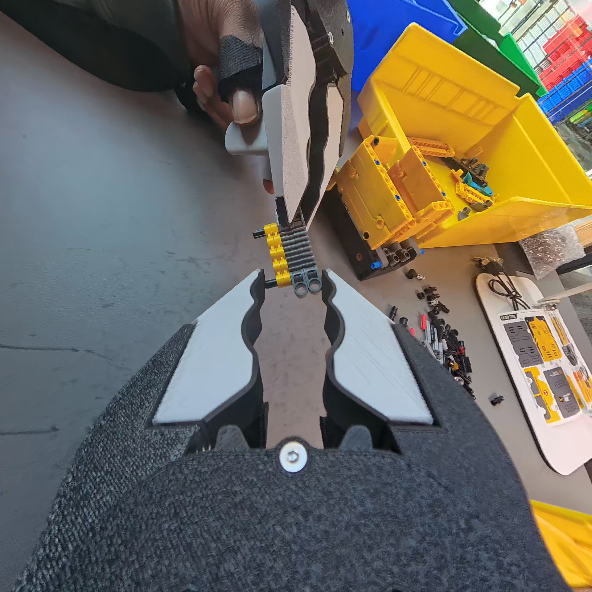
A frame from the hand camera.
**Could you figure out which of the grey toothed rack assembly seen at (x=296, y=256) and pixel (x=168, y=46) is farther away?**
Pixel (x=168, y=46)

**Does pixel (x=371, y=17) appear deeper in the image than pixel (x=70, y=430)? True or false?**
True

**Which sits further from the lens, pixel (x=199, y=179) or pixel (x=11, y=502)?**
Pixel (x=199, y=179)

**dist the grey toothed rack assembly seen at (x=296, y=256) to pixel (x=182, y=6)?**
17.8 cm

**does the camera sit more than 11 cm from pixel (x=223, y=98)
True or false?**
True

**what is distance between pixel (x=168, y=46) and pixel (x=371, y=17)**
22.3 cm

